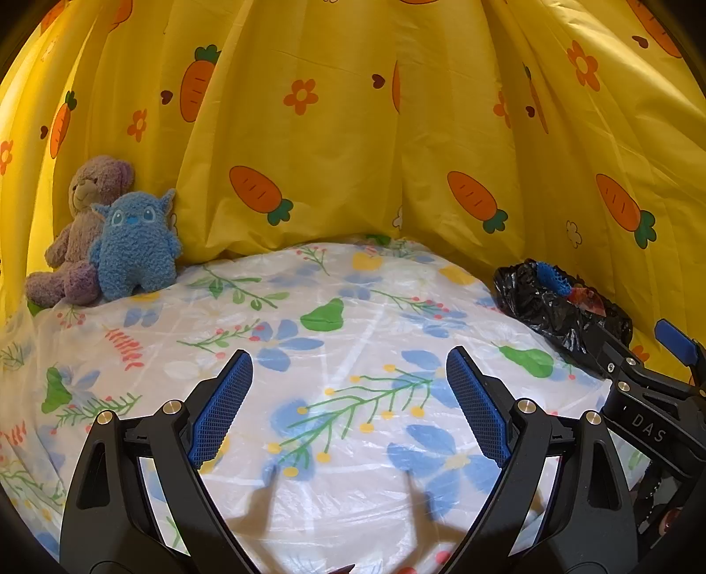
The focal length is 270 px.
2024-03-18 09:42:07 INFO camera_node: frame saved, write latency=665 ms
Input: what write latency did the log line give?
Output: the log line gave a write latency of 665 ms.
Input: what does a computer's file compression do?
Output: it makes files smaller so they take up less storage and are quicker to send.
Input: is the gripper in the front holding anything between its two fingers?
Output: no, there's nothing between its fingers.
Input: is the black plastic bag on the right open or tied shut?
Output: open
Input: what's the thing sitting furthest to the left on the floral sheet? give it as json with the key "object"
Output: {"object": "teddy bear"}
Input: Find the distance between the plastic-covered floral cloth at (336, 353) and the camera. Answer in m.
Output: 0.304 m
